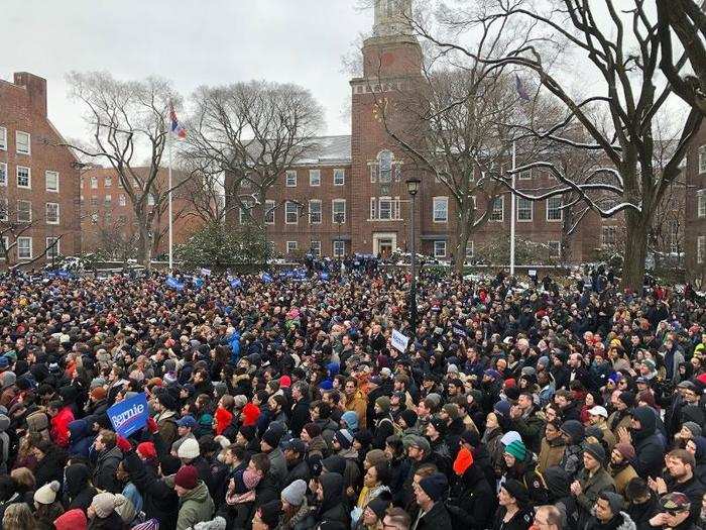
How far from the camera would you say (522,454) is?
5.34 meters

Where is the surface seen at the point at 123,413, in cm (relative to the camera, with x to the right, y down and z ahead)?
(-275, 178, 665)

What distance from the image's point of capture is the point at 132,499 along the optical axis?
5.33 m

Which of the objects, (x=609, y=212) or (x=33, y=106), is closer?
(x=609, y=212)

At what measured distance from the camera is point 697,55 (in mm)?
10531

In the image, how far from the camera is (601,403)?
8.26m

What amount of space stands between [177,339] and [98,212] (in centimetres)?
7433

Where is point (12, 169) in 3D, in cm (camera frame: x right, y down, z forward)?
(-2631, -741, 4294)

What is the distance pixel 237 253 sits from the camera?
3953 centimetres

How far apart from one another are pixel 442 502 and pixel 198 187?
51.5 m

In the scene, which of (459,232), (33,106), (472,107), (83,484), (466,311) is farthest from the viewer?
(33,106)

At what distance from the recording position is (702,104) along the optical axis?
10.9 meters

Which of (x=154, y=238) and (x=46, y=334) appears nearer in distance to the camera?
(x=46, y=334)

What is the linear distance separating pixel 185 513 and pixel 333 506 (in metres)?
1.31

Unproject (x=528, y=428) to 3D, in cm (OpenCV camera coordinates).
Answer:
(206, 191, 651)

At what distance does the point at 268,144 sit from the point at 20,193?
2087cm

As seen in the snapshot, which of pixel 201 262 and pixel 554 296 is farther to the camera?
pixel 201 262

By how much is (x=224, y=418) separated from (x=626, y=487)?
181 inches

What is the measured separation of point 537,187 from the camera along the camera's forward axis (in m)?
48.2

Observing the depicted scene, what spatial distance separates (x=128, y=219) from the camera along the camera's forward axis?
79500 millimetres

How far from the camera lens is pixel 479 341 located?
41.2 feet

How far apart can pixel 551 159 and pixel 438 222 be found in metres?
13.7

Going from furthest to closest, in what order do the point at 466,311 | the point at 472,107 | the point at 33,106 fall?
the point at 33,106
the point at 472,107
the point at 466,311
